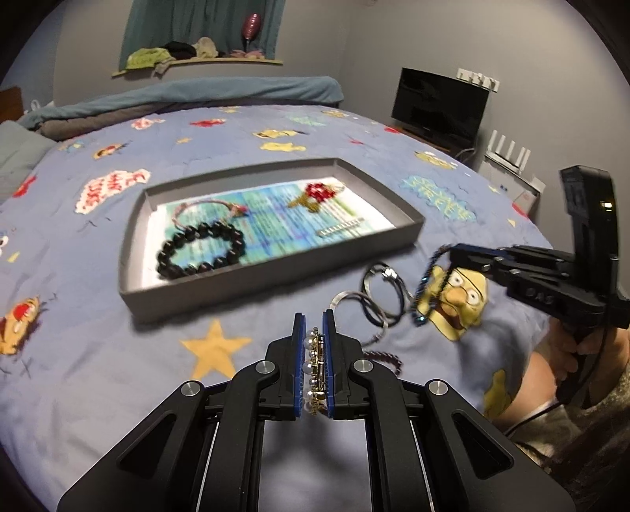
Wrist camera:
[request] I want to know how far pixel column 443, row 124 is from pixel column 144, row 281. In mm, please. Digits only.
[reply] 1703
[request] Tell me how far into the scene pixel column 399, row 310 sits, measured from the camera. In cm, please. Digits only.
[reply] 20.4
